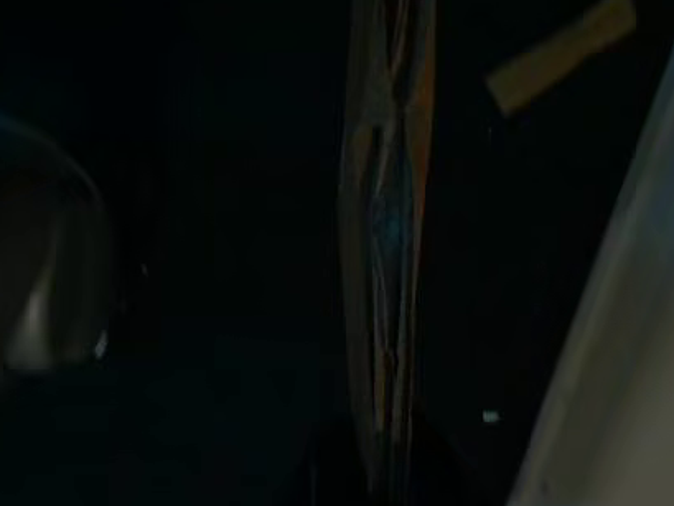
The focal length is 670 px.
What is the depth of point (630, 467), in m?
0.795
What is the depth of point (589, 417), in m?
0.754
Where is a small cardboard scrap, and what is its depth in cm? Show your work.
Location: (534, 71)
Edges: (495, 98), (634, 4)
Span in the image = √((634 − 495)² + (98 − 4)²) = 168 px
Real span ≈ 14.6 cm
Distance = focal length × real span / span in the image = 670 × 14.6 / 168 = 58.2 cm
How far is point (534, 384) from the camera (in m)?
0.717
